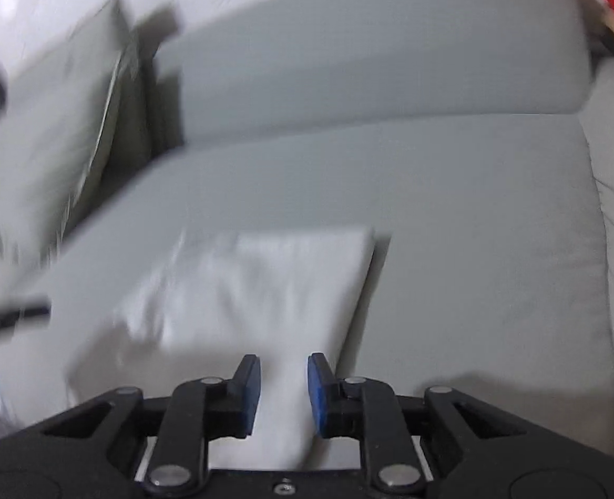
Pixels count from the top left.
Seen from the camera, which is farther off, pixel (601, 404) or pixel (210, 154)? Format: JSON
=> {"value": "pixel (210, 154)"}
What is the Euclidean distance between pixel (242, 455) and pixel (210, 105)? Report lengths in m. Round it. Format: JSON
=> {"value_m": 0.68}
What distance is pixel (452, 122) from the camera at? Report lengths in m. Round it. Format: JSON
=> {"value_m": 0.49}
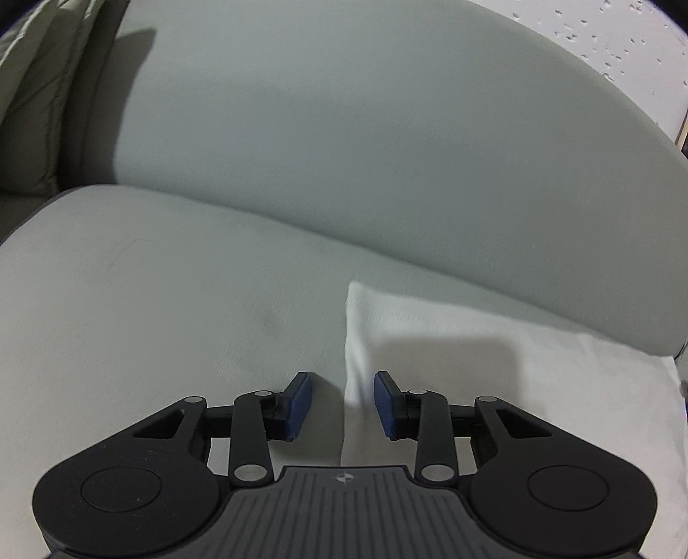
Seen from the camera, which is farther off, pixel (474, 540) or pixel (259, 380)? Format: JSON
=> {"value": "pixel (259, 380)"}
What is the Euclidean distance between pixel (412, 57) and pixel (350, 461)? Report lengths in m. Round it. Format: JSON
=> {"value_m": 0.26}
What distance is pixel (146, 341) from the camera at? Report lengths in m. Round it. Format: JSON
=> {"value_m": 0.14}
